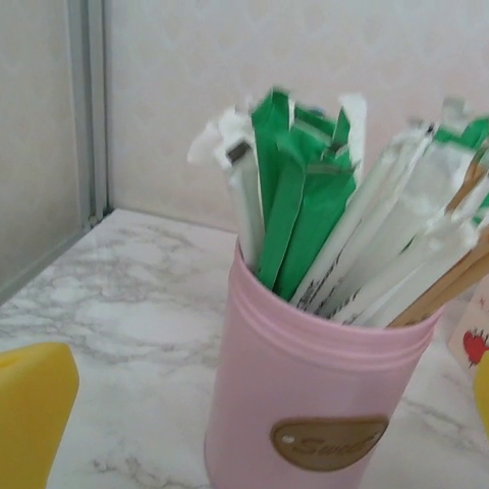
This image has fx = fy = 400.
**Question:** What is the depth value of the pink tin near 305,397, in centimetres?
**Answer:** 16.9 centimeters

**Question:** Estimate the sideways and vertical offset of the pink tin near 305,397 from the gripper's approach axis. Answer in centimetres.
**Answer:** 1.2 centimeters right, 6.8 centimeters down

